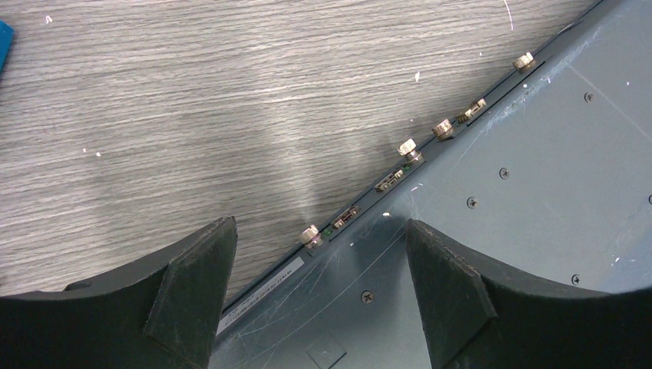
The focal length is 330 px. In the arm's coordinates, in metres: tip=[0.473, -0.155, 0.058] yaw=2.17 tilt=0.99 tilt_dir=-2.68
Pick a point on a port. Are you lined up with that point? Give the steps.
Port: pixel (349, 213)
Where the gripper would land, going straight down: (313, 225)
Offset right in the image ≈ 0.018 m
Offset up in the image ≈ 0.006 m
Image right, in the arm's axes = (cos(yaw), sin(yaw)) = (cos(2.17), sin(2.17)) = (-0.564, 0.826)
Image up, in the arm's axes = (-sin(yaw), cos(yaw)) = (-0.826, -0.564)
Move = offset right × image right + offset up × image up = 0.018 × (-0.564, 0.826) + 0.006 × (-0.826, -0.564) = (-0.015, 0.011) m
New position = tip + move = (0.473, -0.155) + (-0.015, 0.011) = (0.458, -0.144) m
Distance to move = √((-0.015)² + 0.011²) = 0.019 m
Lined up (within 0.02 m)? 0.019 < 0.02, so yes
